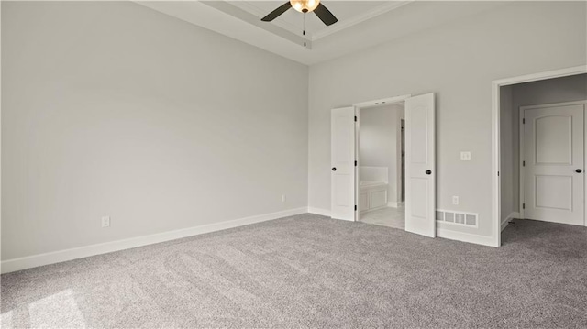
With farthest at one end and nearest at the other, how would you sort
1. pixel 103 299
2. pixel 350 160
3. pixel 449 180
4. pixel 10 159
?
pixel 350 160
pixel 449 180
pixel 10 159
pixel 103 299

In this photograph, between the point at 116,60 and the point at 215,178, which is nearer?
the point at 116,60

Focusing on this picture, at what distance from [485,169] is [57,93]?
17.1ft

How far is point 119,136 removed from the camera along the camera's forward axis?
11.2ft

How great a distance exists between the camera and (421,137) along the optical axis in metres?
4.17

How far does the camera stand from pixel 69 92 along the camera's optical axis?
3.07 meters

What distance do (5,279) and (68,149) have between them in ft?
4.39

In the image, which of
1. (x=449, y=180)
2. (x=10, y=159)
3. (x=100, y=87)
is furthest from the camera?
(x=449, y=180)

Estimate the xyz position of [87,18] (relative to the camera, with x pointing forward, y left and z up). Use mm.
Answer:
(3174, 2356, 1669)

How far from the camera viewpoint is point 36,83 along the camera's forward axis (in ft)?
9.45

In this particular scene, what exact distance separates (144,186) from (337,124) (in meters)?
3.42

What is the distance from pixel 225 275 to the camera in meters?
2.67

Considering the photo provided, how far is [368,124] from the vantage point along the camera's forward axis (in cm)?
726

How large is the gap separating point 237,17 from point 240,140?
1835mm

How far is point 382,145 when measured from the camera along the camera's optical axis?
6945 mm

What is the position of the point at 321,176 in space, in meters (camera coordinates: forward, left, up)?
(5.67, -0.57, -0.24)

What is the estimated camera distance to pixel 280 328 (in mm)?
1852

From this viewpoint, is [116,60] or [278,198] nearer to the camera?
[116,60]

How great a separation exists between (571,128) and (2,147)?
7.86 meters

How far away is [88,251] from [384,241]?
366 cm

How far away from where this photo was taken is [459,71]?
12.8ft

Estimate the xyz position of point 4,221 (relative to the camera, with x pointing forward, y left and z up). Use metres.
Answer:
(2.73, 2.84, -0.56)
